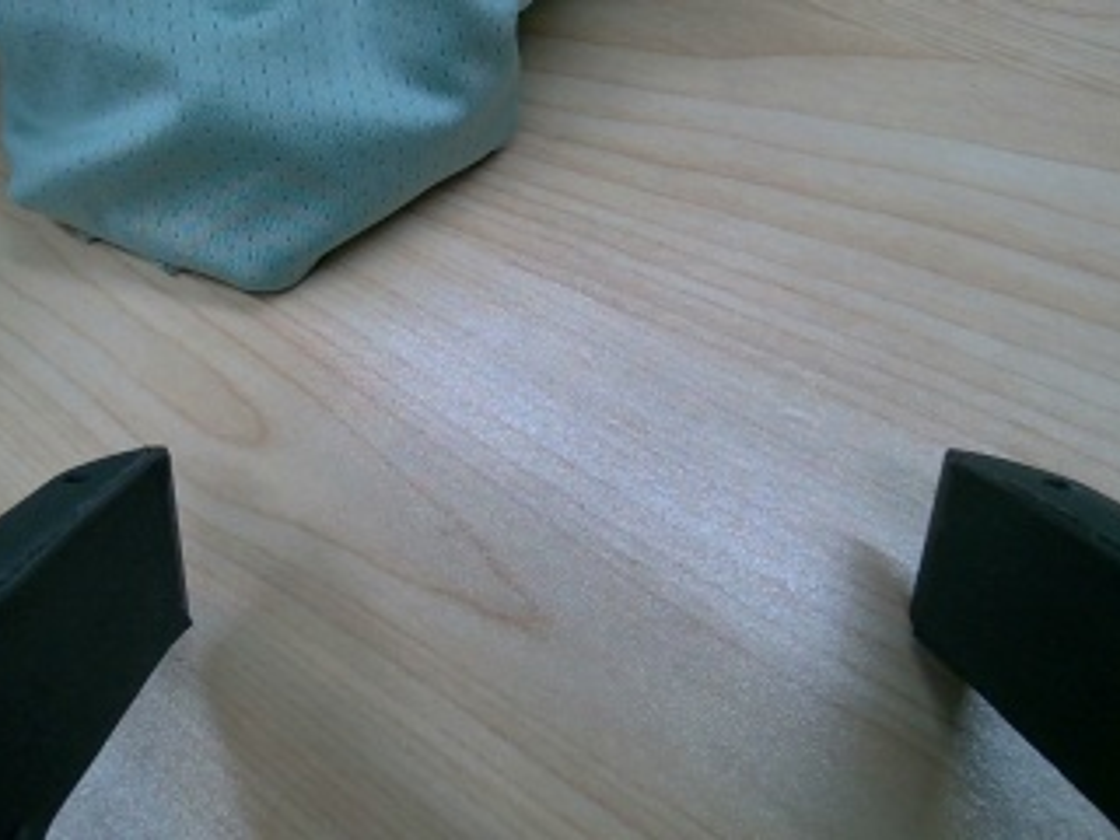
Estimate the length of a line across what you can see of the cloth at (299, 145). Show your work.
Physical span ~ 8.4 cm
Opposite edges: (5, 145), (498, 145)
Span in pixels = 498 - 5 = 493 px
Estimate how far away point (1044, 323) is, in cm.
11.5
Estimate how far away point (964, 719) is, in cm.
9.0
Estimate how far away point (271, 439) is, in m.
0.116
